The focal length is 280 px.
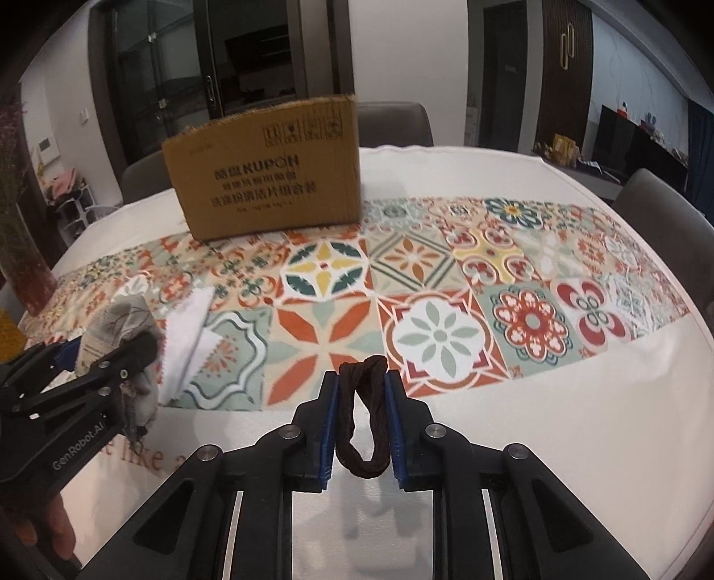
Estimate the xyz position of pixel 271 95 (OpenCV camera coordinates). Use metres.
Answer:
(-1.120, -2.649, 2.542)

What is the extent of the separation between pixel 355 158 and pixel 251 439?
0.275 m

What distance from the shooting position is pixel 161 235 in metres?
0.373

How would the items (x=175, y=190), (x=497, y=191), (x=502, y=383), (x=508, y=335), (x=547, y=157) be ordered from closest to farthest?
(x=502, y=383) → (x=508, y=335) → (x=175, y=190) → (x=497, y=191) → (x=547, y=157)

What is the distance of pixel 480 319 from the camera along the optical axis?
21.7cm

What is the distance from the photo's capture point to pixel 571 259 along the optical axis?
271 mm

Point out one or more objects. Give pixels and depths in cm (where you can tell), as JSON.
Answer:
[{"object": "patterned table runner", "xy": [437, 335], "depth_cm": 21.0}, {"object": "dark brown hair band", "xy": [364, 420]}, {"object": "white cloth", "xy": [185, 339], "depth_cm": 21.8}, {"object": "white cover", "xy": [580, 446]}]

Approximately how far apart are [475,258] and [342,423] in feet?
0.769

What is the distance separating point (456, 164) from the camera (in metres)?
0.484

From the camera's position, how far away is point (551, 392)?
0.166 metres

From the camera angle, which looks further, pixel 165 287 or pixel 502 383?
pixel 165 287

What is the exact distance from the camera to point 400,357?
0.199m

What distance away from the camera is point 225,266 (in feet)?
0.947

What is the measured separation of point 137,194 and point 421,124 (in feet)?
2.733

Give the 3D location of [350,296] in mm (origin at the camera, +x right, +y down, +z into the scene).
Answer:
(-10, -9, 244)

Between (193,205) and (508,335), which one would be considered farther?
(193,205)

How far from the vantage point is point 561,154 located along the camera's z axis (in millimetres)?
1635

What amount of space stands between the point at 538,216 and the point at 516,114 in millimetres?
2940
